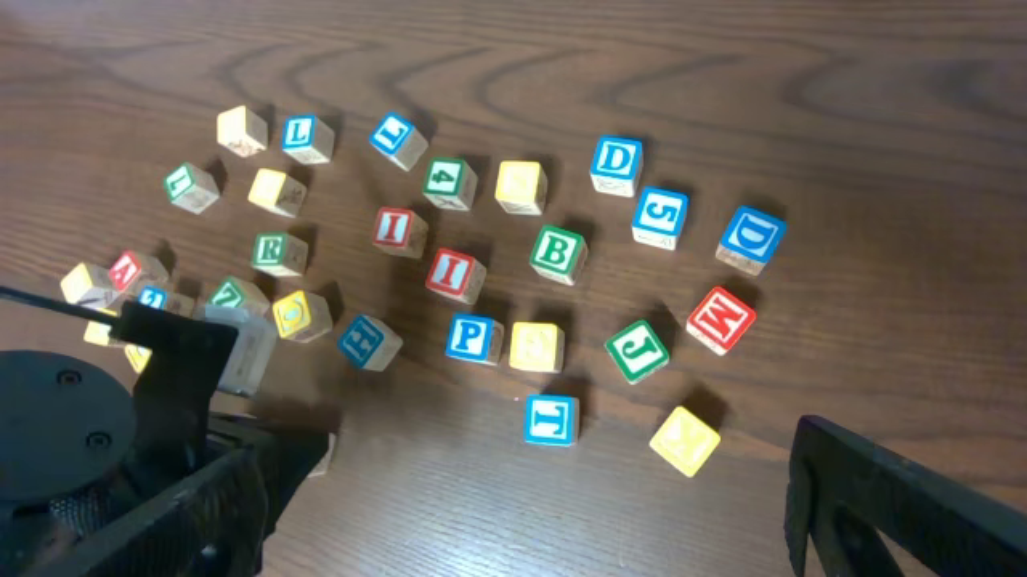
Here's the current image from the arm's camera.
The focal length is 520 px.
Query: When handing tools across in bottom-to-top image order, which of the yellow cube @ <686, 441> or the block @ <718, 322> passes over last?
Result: The block
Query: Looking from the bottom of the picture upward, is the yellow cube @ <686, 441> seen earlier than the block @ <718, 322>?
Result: Yes
